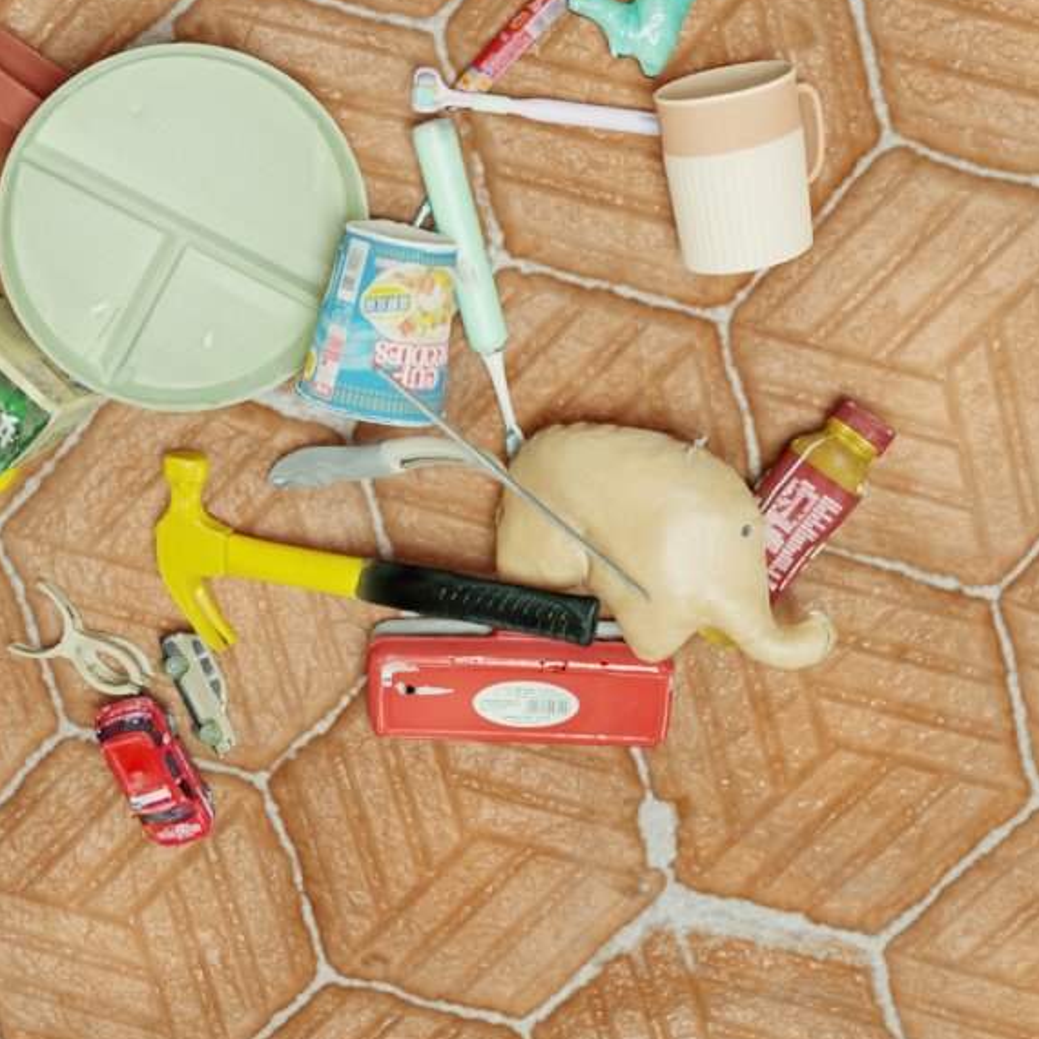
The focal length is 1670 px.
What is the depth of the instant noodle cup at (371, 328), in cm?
102.9
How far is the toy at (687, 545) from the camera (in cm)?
102.9
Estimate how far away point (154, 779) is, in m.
1.105
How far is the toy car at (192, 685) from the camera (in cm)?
112.5
